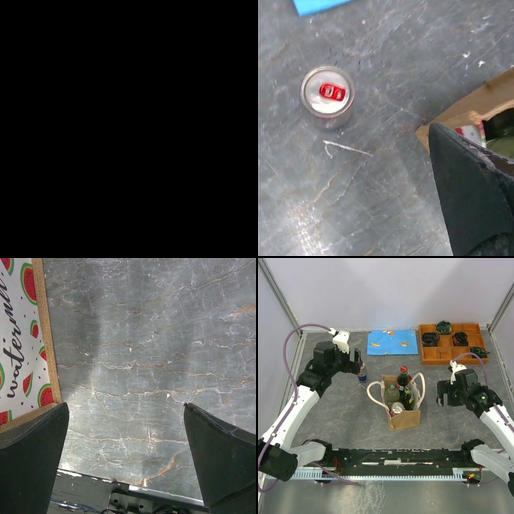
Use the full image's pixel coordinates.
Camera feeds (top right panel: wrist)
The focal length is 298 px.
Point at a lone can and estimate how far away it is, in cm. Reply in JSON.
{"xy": [328, 92], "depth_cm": 28.3}
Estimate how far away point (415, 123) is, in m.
0.41
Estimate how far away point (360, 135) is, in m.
0.41
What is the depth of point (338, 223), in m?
0.38
